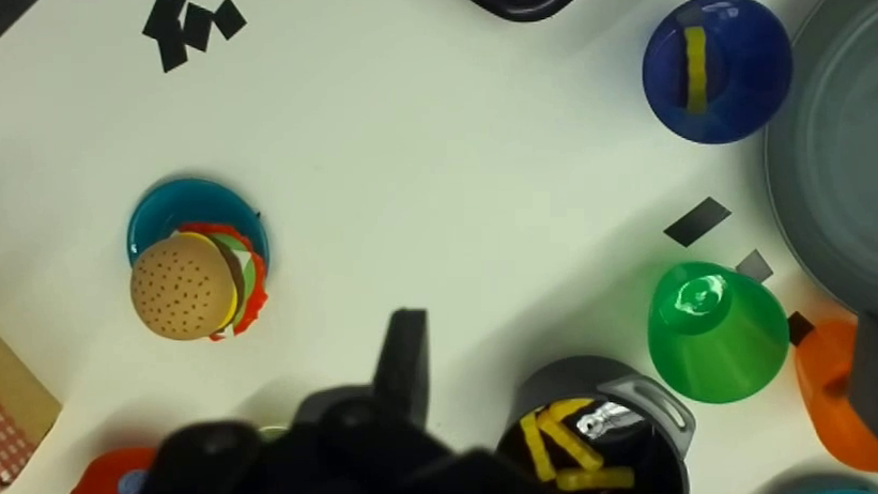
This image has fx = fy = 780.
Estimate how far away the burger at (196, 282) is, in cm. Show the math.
True size ~ 7.9 cm
Edges: (131, 282), (264, 282)
Apparent size = 264 - 131 = 133 px
Depth = focal length * true size / apparent size = 780 * 7.9 / 133 = 46.3 cm
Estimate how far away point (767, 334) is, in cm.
46.2
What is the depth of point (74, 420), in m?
0.57
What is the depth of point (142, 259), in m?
0.48
